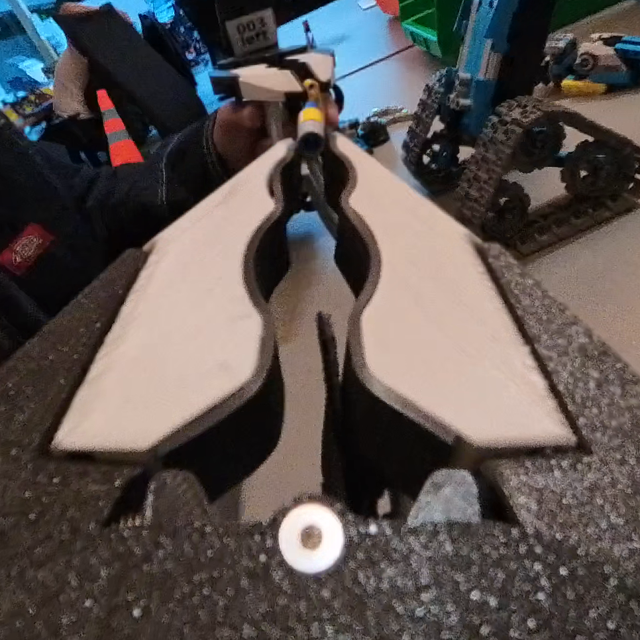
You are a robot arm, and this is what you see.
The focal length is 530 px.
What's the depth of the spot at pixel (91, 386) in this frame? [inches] Maybe 2.9 inches.
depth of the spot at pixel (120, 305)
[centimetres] The depth is 8.5 centimetres.
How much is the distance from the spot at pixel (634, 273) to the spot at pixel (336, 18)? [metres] Straight line: 1.411 metres.
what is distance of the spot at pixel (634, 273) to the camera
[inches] Somewhere near 11.0 inches.
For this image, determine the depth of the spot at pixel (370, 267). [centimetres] Estimated at 9.2 centimetres.
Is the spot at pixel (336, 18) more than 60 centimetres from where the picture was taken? Yep
